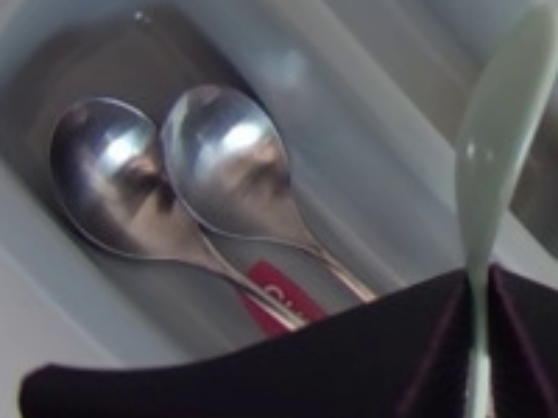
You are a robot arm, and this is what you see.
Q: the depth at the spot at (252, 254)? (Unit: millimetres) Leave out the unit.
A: 151
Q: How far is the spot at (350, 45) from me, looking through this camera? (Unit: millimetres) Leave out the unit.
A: 119
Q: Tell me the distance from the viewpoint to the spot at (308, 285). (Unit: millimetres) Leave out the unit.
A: 155
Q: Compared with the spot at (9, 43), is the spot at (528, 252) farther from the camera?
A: Yes.
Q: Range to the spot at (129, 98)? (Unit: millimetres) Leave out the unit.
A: 139
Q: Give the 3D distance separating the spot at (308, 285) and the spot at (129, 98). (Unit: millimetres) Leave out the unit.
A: 60
